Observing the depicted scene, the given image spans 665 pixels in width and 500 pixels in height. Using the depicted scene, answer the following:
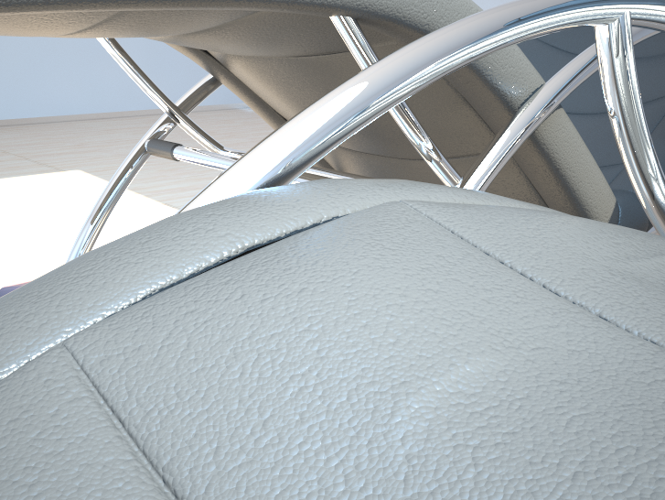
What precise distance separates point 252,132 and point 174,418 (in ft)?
15.9

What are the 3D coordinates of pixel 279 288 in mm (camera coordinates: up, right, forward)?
(-15, -21, 328)

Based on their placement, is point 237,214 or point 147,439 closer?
point 147,439

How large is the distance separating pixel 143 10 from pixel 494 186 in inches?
25.8

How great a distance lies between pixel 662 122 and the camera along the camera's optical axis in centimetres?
146

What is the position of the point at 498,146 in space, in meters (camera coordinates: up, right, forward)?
(0.13, 0.20, 0.99)

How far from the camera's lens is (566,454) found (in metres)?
0.24

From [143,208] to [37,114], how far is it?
2.92 m

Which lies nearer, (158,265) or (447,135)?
(158,265)

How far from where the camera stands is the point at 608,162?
1478 mm

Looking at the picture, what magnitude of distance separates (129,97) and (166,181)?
2.65 meters

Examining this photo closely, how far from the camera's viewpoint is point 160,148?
1.47 meters

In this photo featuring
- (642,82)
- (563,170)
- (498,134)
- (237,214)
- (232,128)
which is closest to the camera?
(237,214)

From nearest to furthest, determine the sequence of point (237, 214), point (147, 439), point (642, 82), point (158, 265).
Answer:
point (147, 439), point (158, 265), point (237, 214), point (642, 82)

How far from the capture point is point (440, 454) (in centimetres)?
25

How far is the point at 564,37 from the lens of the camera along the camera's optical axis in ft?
6.24

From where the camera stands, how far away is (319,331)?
30 centimetres

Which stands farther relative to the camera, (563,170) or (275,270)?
(563,170)

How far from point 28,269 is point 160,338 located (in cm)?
204

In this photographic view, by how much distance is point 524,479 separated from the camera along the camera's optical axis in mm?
232

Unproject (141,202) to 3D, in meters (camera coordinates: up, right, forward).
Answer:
(0.17, -0.71, 3.04)

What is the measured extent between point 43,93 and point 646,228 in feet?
16.1

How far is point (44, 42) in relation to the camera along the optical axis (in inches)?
213
